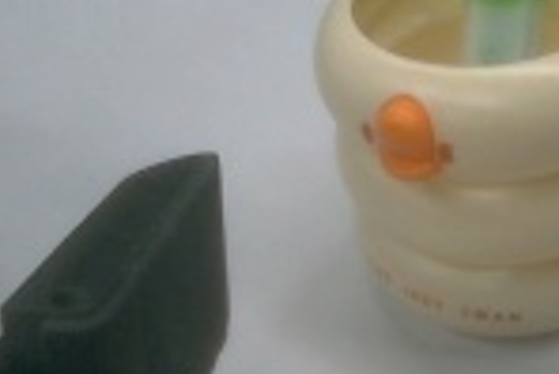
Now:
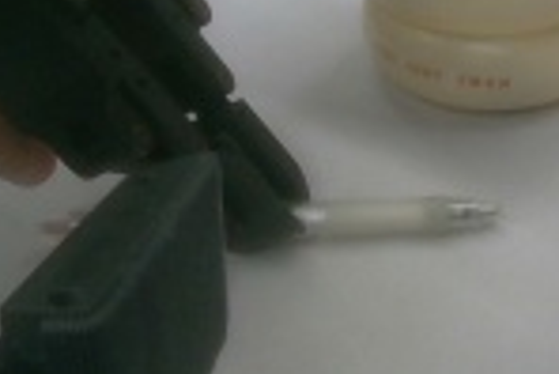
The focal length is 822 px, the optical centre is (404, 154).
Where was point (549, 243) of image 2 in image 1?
out of view
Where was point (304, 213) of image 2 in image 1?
out of view
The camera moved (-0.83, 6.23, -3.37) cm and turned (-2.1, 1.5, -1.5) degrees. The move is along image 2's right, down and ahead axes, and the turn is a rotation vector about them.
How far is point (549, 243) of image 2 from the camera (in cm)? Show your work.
Match in image 1: out of view, so can't triangulate
Estimated depth ≈ 24.8 cm
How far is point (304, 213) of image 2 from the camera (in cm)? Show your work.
Match in image 1: out of view, so can't triangulate
Estimated depth ≈ 25.4 cm
